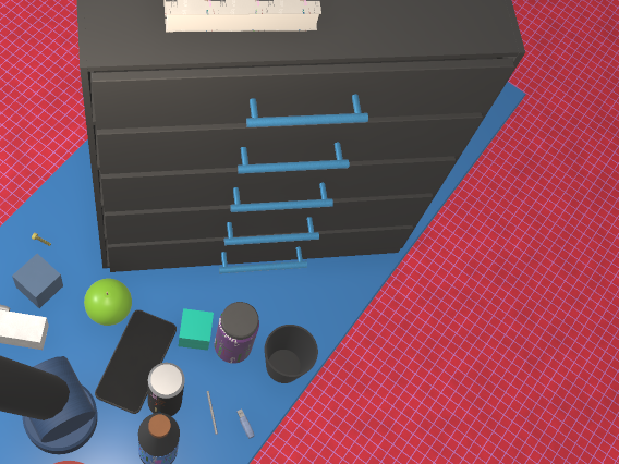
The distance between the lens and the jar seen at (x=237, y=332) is 1.41 metres.
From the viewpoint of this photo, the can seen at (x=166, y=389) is 1.37 metres away.
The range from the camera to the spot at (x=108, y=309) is 1.47 metres.
